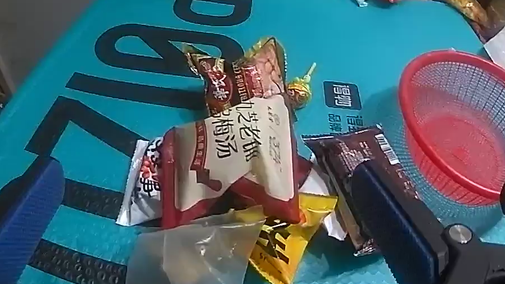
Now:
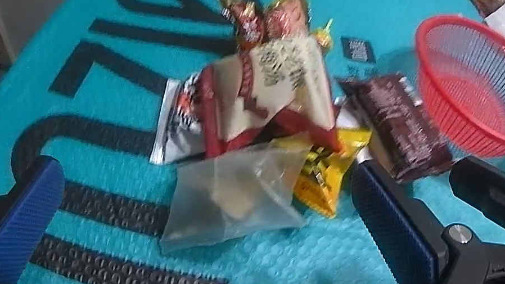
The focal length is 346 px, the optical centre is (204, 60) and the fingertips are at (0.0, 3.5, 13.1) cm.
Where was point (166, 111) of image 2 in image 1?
[134, 172]
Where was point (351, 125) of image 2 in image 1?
[319, 190]
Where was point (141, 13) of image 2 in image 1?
[119, 66]
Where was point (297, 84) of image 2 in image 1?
[253, 155]
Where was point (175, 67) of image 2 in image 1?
[147, 124]
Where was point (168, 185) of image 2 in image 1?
[132, 248]
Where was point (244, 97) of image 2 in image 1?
[196, 169]
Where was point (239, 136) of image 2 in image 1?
[193, 207]
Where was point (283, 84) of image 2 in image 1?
[237, 156]
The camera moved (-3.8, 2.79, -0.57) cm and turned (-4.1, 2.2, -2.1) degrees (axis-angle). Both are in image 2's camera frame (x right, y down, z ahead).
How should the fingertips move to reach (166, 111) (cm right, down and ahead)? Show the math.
Same point in image 1: (134, 172)
Lens distortion: small
With the camera's turn undone = (134, 172) rotated by (4.1, -2.2, 2.1) degrees = (118, 143)
Shift in x = 118 - 166 = -48 px
Pixels from centre = 118 - 204 = -86 px
Depth = (focal length × move right - pixels from centre × move ahead) / shift = (346 × (-3.8) - (-86) × (-0.57)) / (-48) = (-1314.8 - 49.02) / (-48) = -1363.82 / (-48) = 28.4 cm
Right of the camera = (x - centre x) × depth / focal length = (166 - 204) × 28.4 / 346 = -3.1 cm
Down from the camera = (y - centre y) × depth / focal length = (111 - 60) × 28.4 / 346 = 4.2 cm
From the fingertips = (right, down, depth) - fingertips = (-3.1, 4.2, 28.4) - (0.0, 3.5, 13.1) = (-3.1, 0.7, 15.3) cm
Would the fingertips close on that exact spot? no
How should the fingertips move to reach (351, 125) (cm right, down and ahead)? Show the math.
Same point in image 1: (319, 190)
Lens distortion: large, but it has little effect on this depth
With the camera's turn undone = (319, 190) rotated by (4.1, -2.2, 2.1) degrees = (298, 165)
Shift in x = 298 - 351 = -53 px
Pixels from centre = 298 - 204 = 94 px
Depth = (focal length × move right - pixels from centre × move ahead) / shift = (346 × (-3.8) - 94 × (-0.57)) / (-53) = (-1314.8 - (-53.58)) / (-53) = -1261.22 / (-53) = 23.8 cm
Right of the camera ≈ 11.0 cm
Down from the camera ≈ 4.9 cm
From the fingertips = (right, down, depth) - fingertips = (11.0, 4.9, 23.8) - (0.0, 3.5, 13.1) = (11.0, 1.4, 10.7) cm
Would the fingertips close on that exact spot? no
